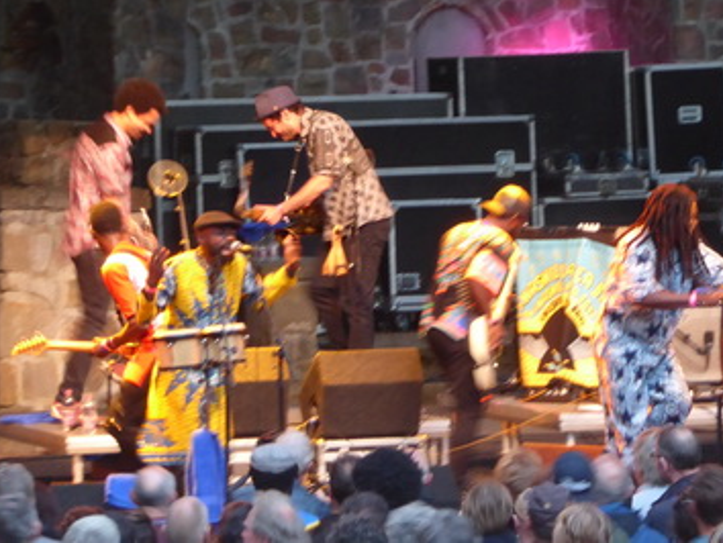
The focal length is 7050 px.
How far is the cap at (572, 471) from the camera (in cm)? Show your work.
Edge pixels: (574, 450), (574, 497)
Actual size ≈ 20.5 cm
Size in the image = 497 - 450 = 47 px
Distance = focal length * actual size / size in the image = 7050 * 20.5 / 47 = 3075.0 cm
